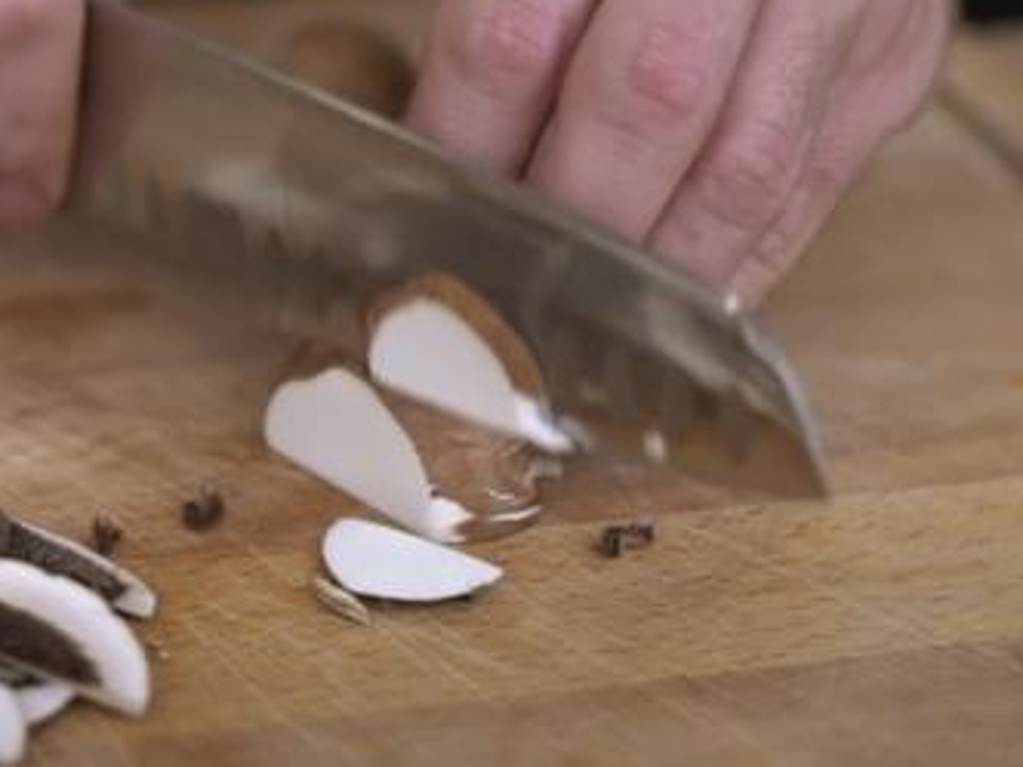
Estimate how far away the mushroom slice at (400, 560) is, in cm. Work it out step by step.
Opposite edges: (326, 530), (493, 586)
Actual size ≈ 3.0 cm
Size in pixels = √((493 - 326)² + (586 - 530)²) = 176 px
Focal length ≈ 4440 px
Depth = focal length × actual size / size in pixels = 4440 × 3.0 / 176 = 75.7 cm
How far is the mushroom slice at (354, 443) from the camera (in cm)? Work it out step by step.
Opposite edges: (268, 401), (471, 517)
Actual size ≈ 4.1 cm
Size in pixels = √((471 - 268)² + (517 - 401)²) = 234 px
Depth = focal length × actual size / size in pixels = 4440 × 4.1 / 234 = 77.8 cm
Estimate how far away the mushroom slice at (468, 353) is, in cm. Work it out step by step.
Opposite edges: (365, 360), (574, 445)
Actual size ≈ 4.0 cm
Size in pixels = √((574 - 365)² + (445 - 360)²) = 226 px
Depth = focal length × actual size / size in pixels = 4440 × 4.0 / 226 = 78.6 cm
